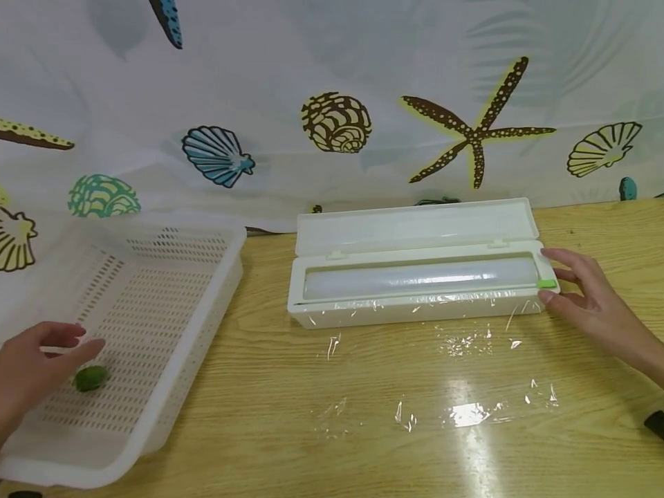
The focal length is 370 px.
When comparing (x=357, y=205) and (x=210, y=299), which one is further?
(x=357, y=205)

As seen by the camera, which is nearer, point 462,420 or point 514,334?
point 462,420

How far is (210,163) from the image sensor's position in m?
0.538

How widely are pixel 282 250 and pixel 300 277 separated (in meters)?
0.150

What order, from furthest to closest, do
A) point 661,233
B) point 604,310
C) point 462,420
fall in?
1. point 661,233
2. point 462,420
3. point 604,310

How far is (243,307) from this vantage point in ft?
1.892

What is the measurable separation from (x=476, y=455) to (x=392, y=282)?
9.46 inches

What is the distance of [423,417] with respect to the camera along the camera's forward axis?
0.436 metres

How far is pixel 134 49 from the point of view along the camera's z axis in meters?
0.397

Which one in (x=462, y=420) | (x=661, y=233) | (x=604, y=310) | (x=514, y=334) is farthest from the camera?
(x=661, y=233)

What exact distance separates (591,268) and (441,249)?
7.20 inches

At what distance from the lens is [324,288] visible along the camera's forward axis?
0.494 m

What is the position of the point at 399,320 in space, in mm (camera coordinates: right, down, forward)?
(88, 102, 467)

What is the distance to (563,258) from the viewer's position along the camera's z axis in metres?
0.411

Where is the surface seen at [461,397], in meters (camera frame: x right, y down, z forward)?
(0.160, 0.205, 0.437)

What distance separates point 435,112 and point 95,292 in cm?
57.0

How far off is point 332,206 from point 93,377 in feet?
1.342

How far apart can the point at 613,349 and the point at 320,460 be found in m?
0.351

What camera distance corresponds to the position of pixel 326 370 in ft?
1.615

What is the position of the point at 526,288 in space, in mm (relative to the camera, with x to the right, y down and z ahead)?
(246, 55, 435)

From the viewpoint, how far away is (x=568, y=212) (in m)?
0.572

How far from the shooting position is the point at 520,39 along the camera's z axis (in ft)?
1.137
